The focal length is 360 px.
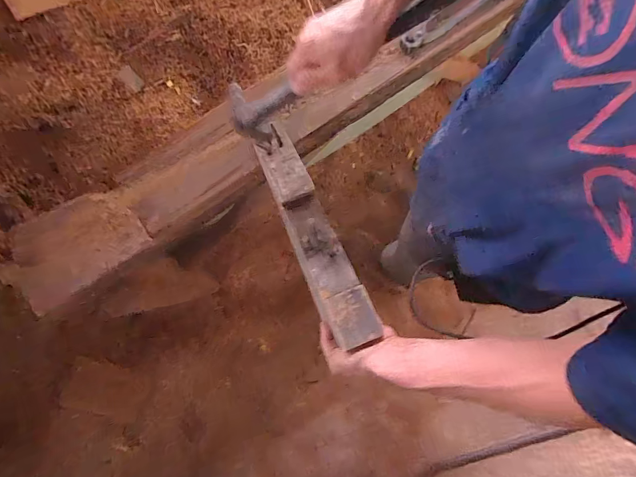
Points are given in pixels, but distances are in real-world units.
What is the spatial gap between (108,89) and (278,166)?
0.57 m

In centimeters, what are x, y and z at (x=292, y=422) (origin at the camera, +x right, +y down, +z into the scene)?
(-8.4, 59.7, 117.6)

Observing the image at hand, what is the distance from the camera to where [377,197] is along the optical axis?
1350 millimetres

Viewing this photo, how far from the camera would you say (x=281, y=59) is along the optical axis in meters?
0.87

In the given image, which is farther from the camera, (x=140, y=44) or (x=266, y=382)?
(x=266, y=382)

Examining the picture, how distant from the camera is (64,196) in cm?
88.3

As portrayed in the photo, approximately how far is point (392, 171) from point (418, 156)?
0.11m

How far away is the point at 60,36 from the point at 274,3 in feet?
1.61

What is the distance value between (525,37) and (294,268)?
1057 mm

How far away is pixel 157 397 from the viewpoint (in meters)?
1.19

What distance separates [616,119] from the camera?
0.24 metres

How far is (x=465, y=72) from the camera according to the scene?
1194 millimetres

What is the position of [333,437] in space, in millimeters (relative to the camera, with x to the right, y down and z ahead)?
(48, 631, 1152)

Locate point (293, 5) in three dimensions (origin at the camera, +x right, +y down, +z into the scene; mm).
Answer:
(-60, -564, 869)

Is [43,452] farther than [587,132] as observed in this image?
Yes

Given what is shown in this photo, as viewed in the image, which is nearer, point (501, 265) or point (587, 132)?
point (587, 132)

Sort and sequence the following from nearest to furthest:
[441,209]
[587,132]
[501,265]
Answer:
[587,132] → [501,265] → [441,209]

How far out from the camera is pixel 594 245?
0.952ft

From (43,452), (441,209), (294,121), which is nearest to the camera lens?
(441,209)

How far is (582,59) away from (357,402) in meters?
1.17

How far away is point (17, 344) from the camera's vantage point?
1142 millimetres

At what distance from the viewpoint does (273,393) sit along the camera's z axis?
120.5cm

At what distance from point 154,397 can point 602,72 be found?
4.433ft
